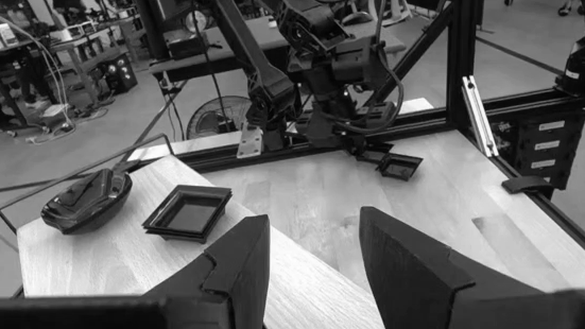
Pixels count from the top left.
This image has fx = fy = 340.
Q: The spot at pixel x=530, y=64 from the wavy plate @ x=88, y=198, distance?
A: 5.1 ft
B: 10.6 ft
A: B
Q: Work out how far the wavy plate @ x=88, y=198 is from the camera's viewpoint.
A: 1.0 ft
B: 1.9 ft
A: B
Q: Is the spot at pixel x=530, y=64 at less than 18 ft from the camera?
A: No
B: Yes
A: B
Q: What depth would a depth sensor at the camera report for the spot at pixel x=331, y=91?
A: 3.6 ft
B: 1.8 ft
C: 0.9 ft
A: B
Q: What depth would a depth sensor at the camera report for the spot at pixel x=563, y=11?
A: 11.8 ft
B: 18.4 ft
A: A
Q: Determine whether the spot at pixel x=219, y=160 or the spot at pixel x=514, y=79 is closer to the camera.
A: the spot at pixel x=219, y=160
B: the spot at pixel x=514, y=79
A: A
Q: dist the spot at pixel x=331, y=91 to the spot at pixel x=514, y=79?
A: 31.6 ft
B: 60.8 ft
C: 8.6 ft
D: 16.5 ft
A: C
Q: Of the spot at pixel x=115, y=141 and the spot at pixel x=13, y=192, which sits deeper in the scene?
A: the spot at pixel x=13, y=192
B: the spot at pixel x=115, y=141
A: B
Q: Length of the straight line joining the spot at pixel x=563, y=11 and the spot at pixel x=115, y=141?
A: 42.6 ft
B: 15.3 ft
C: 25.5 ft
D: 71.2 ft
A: B
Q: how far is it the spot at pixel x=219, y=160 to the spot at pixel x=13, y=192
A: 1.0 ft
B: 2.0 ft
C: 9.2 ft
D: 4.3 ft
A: C
